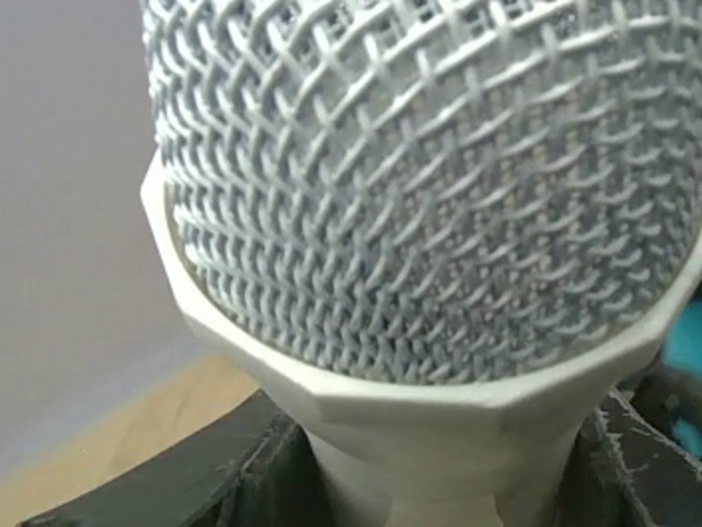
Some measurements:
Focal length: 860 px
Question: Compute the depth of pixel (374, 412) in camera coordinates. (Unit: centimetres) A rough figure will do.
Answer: 8 centimetres

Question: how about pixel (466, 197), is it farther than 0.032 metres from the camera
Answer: Yes

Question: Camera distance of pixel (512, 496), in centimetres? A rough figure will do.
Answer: 10 centimetres

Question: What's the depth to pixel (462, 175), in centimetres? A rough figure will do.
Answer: 7 centimetres

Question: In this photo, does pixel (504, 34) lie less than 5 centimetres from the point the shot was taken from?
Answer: No

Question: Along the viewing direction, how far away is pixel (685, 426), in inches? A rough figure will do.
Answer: 13 inches

